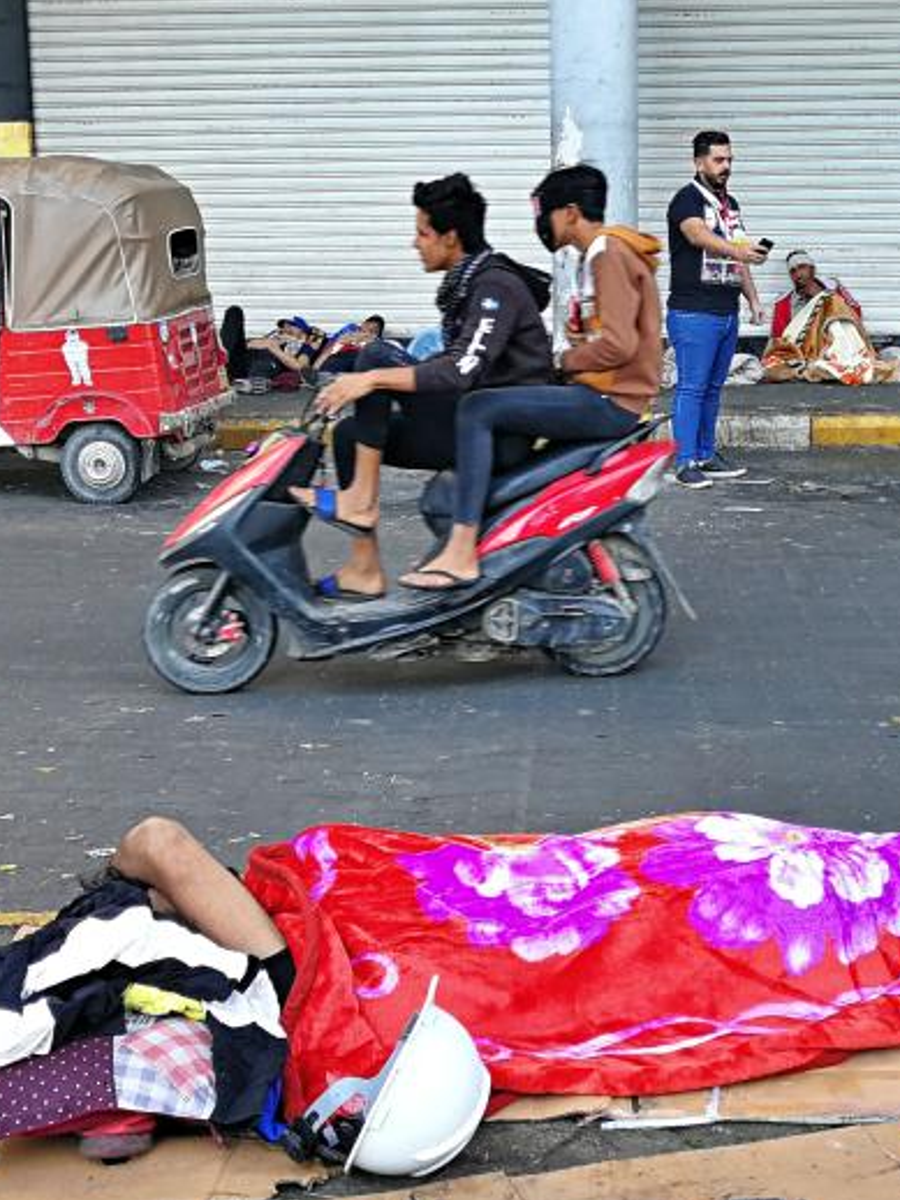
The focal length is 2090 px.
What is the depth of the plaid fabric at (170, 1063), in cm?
350.6
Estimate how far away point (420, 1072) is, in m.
3.50
